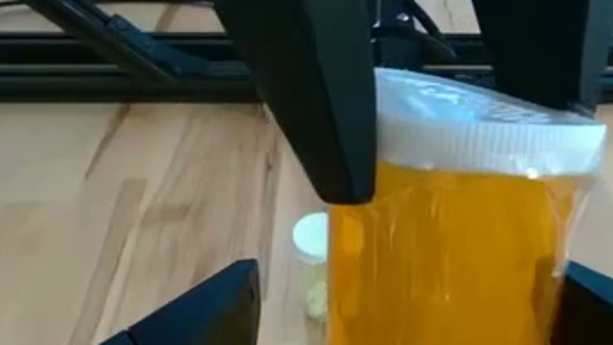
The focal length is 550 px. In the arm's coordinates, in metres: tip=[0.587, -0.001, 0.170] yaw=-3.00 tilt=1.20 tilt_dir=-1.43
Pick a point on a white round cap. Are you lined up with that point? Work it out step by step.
White round cap: pixel (455, 126)
Spot straight below the gripper: (409, 282)
Offset right in the image ≈ 0.002 m
Offset up in the image ≈ -0.005 m (as if seen from straight overhead; perspective puts the point's pixel above the landing spot)
Image right, in the arm's axes = (cos(yaw), sin(yaw)) = (cos(-3.00), sin(-3.00)) = (-0.990, -0.141)
Image up, in the arm's axes = (-sin(yaw), cos(yaw)) = (0.141, -0.990)
Move = offset right × image right + offset up × image up = 0.002 × (-0.990, -0.141) + (-0.005) × (0.141, -0.990) = (-0.003, 0.005) m
Target = tip + move = (0.587, -0.001) + (-0.003, 0.005) = (0.584, 0.004) m
Distance to move = √((-0.003)² + 0.005²) = 0.006 m
Lined up (within 0.02 m)? 0.006 < 0.02, so yes
